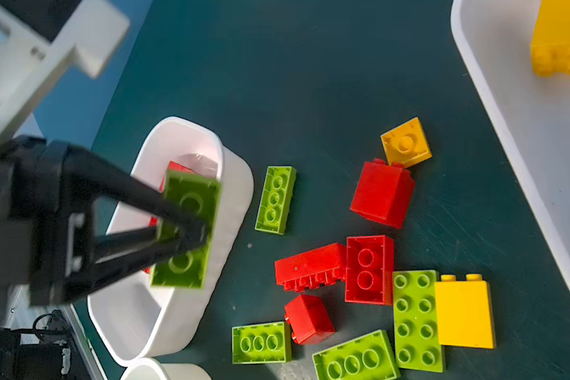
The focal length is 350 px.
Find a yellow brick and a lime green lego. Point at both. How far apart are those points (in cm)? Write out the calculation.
Yellow brick: at (406, 148), depth ≈ 28.6 cm
Lime green lego: at (354, 365), depth ≈ 27.4 cm
Gap across the image ≈ 16.5 cm
Depth gap = 28.6 − 27.4 = 1.2 cm
Distance = √(gap across the image² + depth gap²) = √(16.5² + 1.2²) = 16.5 cm
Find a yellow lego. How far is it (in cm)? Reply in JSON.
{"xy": [567, 26], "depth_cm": 21.5}
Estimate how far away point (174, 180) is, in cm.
19.8
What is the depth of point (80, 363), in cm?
52.5
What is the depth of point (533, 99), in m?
0.24
